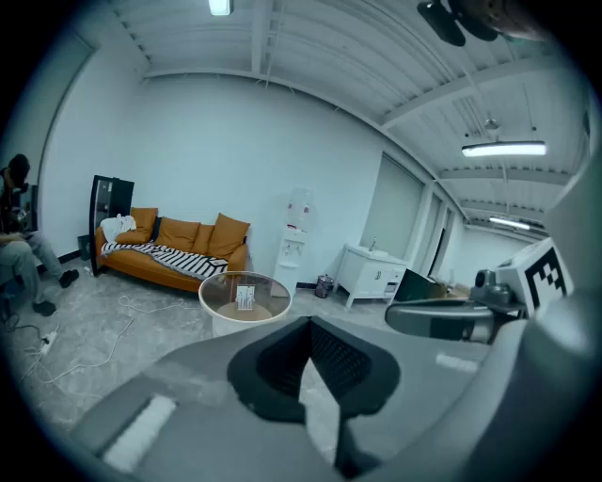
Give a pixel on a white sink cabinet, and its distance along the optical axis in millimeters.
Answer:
(372, 274), 1662 millimeters

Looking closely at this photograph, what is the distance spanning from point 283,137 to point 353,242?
5.447ft

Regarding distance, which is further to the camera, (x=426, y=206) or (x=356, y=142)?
(x=426, y=206)

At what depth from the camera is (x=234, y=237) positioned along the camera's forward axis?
142.0cm

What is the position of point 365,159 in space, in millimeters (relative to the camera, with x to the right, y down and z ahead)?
(884, -1216, 1773)

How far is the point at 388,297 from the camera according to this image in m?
1.880

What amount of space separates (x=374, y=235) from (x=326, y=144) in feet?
5.148

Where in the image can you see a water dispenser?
(295, 235)

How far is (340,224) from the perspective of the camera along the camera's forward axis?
6.167 ft

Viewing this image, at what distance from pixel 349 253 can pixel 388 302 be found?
43.99 inches

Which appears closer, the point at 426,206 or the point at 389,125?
the point at 389,125

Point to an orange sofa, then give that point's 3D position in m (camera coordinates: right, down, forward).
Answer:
(173, 248), at (-1.334, 0.043, 1.149)

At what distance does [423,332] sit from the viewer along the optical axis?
91 mm

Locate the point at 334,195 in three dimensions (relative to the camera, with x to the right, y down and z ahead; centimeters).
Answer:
(39.5, -63.2, 176.7)

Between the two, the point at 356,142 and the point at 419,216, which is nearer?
the point at 356,142

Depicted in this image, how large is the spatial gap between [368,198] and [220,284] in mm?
2081

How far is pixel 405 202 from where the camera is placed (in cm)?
229.2

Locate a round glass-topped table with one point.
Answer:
(217, 294)

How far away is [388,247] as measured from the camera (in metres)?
2.362

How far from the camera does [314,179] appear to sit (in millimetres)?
1657

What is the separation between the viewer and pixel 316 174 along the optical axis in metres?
1.651
